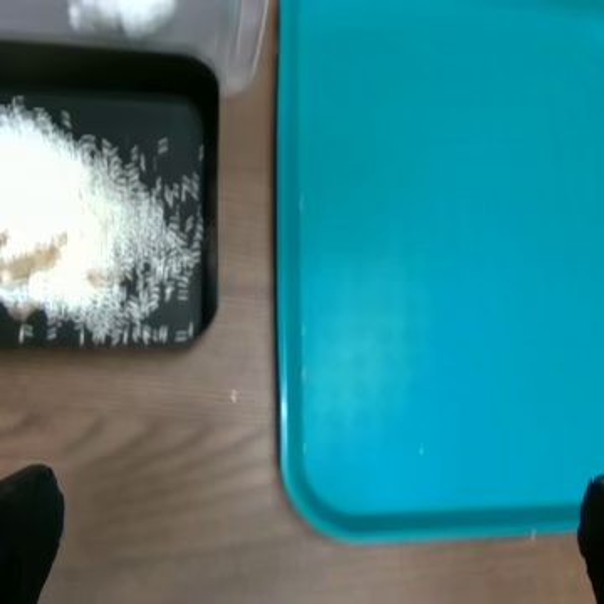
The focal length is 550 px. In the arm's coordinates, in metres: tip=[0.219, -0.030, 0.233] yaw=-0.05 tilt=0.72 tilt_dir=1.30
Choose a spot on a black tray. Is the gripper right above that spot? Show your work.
Black tray: pixel (138, 98)
Where the gripper would land: (245, 456)
Offset right in the picture ~ -0.081 m
Offset up in the picture ~ 0.230 m
Picture right, in the arm's axes = (cos(yaw), sin(yaw)) = (cos(-0.05), sin(-0.05)) = (0.999, -0.050)
Picture up, in the arm's axes = (-sin(yaw), cos(yaw)) = (0.050, 0.999)
Move = offset right * picture right + offset up * picture up = -0.081 * (0.999, -0.050) + 0.230 * (0.050, 0.999) = (-0.069, 0.234) m
New position = tip + move = (0.219, -0.030) + (-0.069, 0.234) = (0.150, 0.204) m
Length of the move = sqrt((-0.069)**2 + 0.234**2) = 0.244 m
Lined up (within 0.02 m)? 0.244 >= 0.02, so no
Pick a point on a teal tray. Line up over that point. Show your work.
Teal tray: pixel (495, 361)
Where the gripper would land: (245, 456)
Offset right in the picture ~ 0.166 m
Offset up in the picture ~ 0.063 m
Picture right, in the arm's axes = (cos(yaw), sin(yaw)) = (cos(-0.05), sin(-0.05)) = (0.999, -0.050)
Picture up, in the arm's axes = (-sin(yaw), cos(yaw)) = (0.050, 0.999)
Move = offset right * picture right + offset up * picture up = 0.166 * (0.999, -0.050) + 0.063 * (0.050, 0.999) = (0.169, 0.055) m
New position = tip + move = (0.219, -0.030) + (0.169, 0.055) = (0.388, 0.025) m
Length of the move = sqrt(0.169**2 + 0.055**2) = 0.178 m
Lined up before moving (within 0.02 m)? 0.178 >= 0.02, so no
